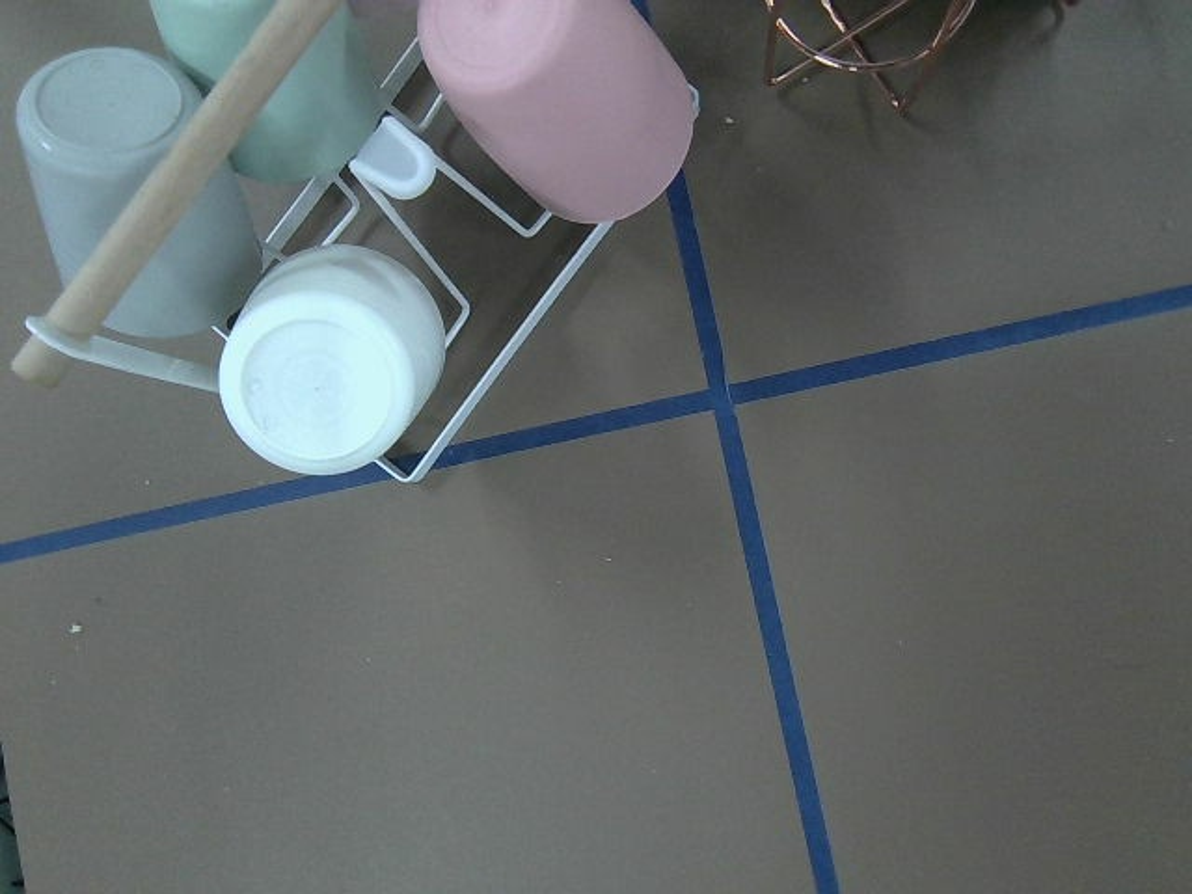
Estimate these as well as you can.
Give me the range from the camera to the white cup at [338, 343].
around 25.6 cm

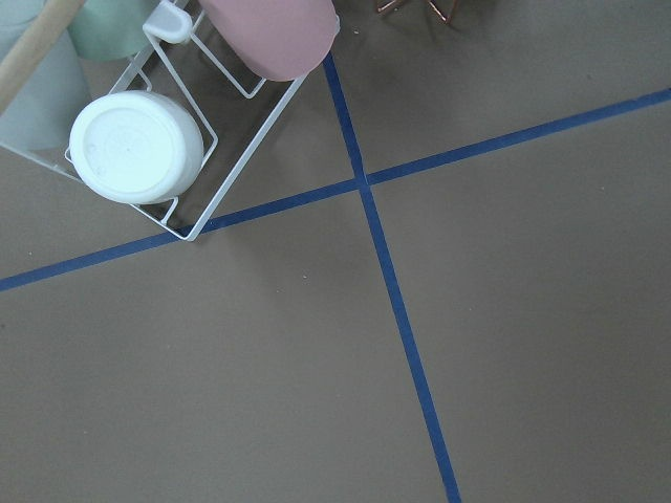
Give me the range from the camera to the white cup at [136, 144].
around 25.3 cm

